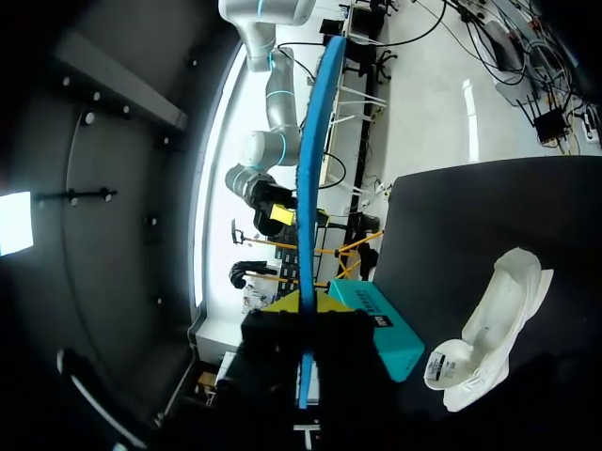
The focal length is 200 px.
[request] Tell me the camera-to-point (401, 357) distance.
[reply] around 0.32 m
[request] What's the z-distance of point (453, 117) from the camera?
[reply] around 1.07 m
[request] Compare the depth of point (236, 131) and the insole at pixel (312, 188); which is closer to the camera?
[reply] the insole at pixel (312, 188)
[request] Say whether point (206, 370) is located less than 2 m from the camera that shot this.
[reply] no
